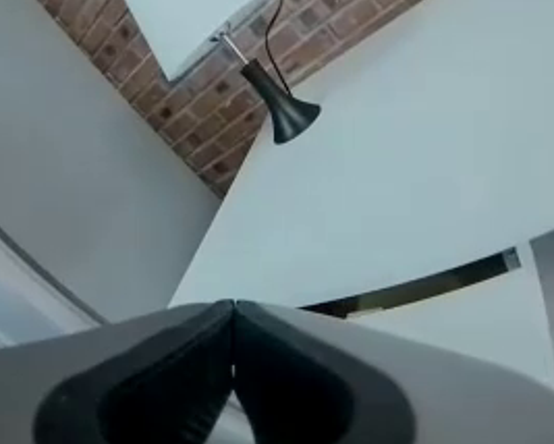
**What's the depth to the surface at (x=368, y=247)? Reply in plain English.**
The camera's distance to the surface at (x=368, y=247) comes out to 25.2 cm.

**depth from camera for the surface at (x=247, y=137)
Reply in plain English.**
The estimated depth of the surface at (x=247, y=137) from the camera is 86.4 cm.

**Work out how far the surface at (x=79, y=326) is from the camera's viewpoint. Reply in plain English.**
The surface at (x=79, y=326) is at a depth of 46.5 cm.

**What distance separates the surface at (x=48, y=239) from the camera? Reply in plain English.**
The surface at (x=48, y=239) sits 46.7 cm from the camera.

**What's the 3D distance the surface at (x=48, y=239) to the surface at (x=79, y=326)? Reply in plain English.**
The segment joining the surface at (x=48, y=239) and the surface at (x=79, y=326) has a length of 15.8 cm.

**I'm trying to tell which is farther from the camera, the surface at (x=185, y=131) or the surface at (x=455, y=173). Reply in plain English.**
Of the two, the surface at (x=185, y=131) and the surface at (x=455, y=173), the farther is the surface at (x=185, y=131).

